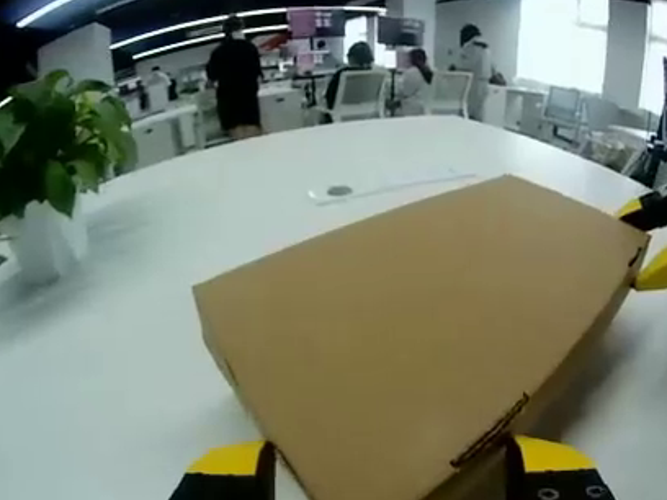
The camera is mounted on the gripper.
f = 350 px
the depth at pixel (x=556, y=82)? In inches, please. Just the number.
155
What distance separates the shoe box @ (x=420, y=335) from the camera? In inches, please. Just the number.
5
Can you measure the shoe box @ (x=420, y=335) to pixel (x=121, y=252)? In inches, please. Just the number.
19
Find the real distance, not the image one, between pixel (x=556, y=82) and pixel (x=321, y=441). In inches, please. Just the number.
223
